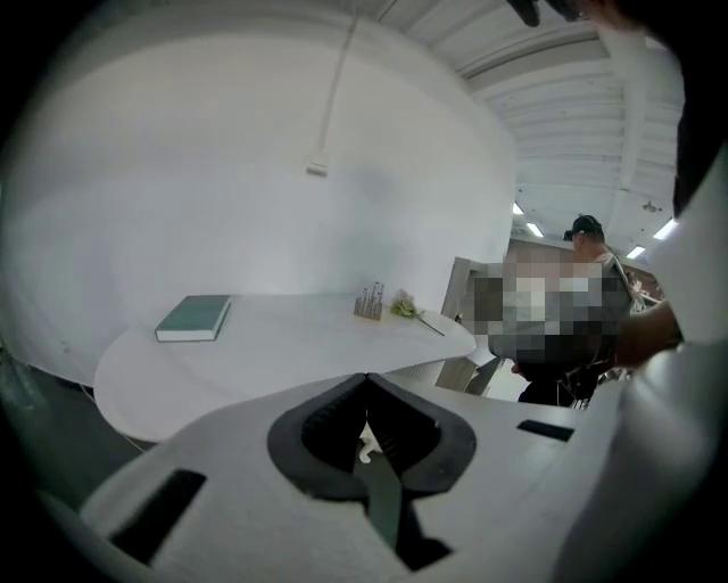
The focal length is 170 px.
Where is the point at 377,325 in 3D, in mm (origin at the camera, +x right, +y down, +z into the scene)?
(45, 124, 608)

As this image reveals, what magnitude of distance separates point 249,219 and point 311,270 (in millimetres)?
345

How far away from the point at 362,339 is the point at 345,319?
0.14 meters

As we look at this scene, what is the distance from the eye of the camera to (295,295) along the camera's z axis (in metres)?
0.76

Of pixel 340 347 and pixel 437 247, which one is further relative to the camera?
pixel 437 247

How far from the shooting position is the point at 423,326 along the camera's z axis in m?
0.65

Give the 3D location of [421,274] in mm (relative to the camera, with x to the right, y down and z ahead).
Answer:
(371, -102, 1085)

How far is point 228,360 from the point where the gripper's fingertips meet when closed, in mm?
390

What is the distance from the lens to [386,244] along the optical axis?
90.1 centimetres

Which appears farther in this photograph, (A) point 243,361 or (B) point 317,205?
(B) point 317,205

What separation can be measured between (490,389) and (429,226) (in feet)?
6.40

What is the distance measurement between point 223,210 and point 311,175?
0.39 m

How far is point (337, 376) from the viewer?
1.138ft

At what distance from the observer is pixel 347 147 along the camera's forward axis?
659 millimetres

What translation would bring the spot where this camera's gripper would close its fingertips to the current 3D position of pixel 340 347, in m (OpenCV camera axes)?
(-0.072, 0.101, 0.336)

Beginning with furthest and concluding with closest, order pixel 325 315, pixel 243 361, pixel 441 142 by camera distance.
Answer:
1. pixel 441 142
2. pixel 325 315
3. pixel 243 361

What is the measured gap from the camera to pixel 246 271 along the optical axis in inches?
25.55

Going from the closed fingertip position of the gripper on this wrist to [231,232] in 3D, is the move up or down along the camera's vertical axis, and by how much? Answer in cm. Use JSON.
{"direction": "up", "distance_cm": 28.9}

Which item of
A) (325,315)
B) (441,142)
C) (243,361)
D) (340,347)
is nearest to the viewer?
(243,361)

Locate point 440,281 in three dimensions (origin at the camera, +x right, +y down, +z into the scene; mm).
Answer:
(559, -65, 1195)

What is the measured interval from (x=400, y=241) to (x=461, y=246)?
0.59 metres

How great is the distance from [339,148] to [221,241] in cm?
65.4

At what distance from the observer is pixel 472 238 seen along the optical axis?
1.23 metres

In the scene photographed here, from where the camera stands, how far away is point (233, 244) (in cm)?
59.5

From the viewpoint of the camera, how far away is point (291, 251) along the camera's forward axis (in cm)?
70.8

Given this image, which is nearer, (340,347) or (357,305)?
(340,347)

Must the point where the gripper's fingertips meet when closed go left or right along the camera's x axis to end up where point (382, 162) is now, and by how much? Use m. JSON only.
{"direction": "right", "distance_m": 0.085}
